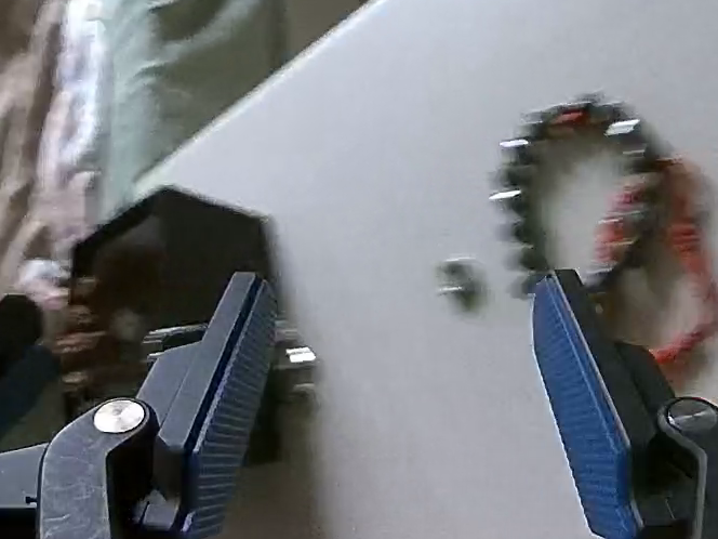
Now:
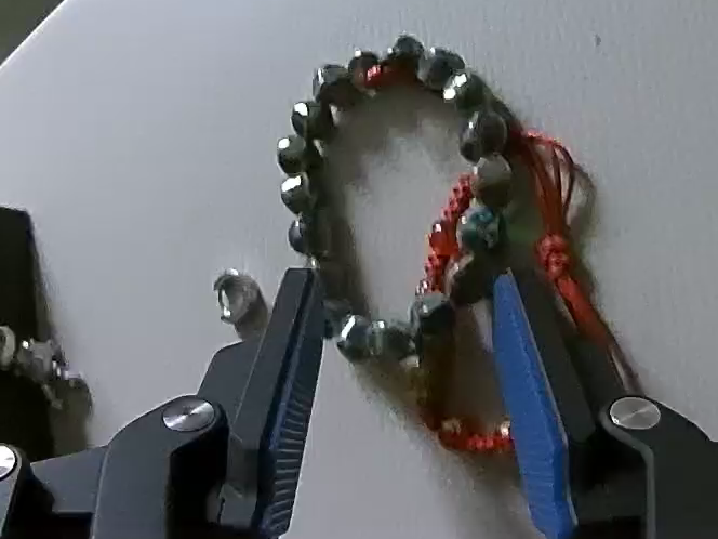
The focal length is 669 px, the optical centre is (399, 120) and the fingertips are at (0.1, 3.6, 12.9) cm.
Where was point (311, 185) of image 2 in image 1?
[522, 196]
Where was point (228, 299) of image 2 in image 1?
[454, 279]
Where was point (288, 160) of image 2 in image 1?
[497, 179]
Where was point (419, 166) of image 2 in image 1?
[596, 184]
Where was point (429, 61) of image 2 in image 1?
[600, 110]
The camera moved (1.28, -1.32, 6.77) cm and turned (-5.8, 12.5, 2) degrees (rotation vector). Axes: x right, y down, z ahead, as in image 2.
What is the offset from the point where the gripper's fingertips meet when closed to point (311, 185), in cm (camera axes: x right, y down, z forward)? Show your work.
Same point in image 1: (522, 196)
Lens distortion: small
Without the rotation = (522, 196) rotated by (5.8, -12.5, -2) degrees = (376, 125)
Disparity in x = 376 - 311 = 65 px
Pixels from centre = 376 - 399 = -23 px
Depth = (focal length * move right - pixels from centre * move ahead) / disparity = (669 * 1.28 - (-23) * 6.77) / 65 = (856.32 - (-155.71)) / 65 = 1012.03 / 65 = 15.6 cm
Right of the camera = (x - centre x) * depth / focal length = (311 - 399) * 15.6 / 669 = -2.1 cm
Down from the camera = (y - centre y) * depth / focal length = (185 - 120) * 15.6 / 669 = 1.5 cm
From the fingertips = (right, down, depth) - fingertips = (-2.1, 1.5, 15.6) - (0.1, 3.6, 12.9) = (-2.2, -2.1, 2.7) cm
Would closing now pinch that exact spot? no
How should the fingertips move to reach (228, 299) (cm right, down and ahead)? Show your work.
Same point in image 1: (454, 279)
Lens distortion: small
Without the rotation = (454, 279) rotated by (5.8, -12.5, -2) degrees = (312, 210)
Disparity in y = 210 - 299 = -89 px
Pixels from centre = 210 - 120 = 90 px
Depth = (focal length * move down - pixels from centre * move ahead) / disparity = (669 * (-1.32) - 90 * 6.77) / (-89) = (-883.08 - 609.3) / (-89) = -1492.38 / (-89) = 16.8 cm
Right of the camera: about -4.5 cm
Down from the camera: about 4.7 cm
From the fingertips = (right, down, depth) - fingertips = (-4.5, 4.7, 16.8) - (0.1, 3.6, 12.9) = (-4.6, 1.1, 3.9) cm
Would closing now pinch that exact spot? no
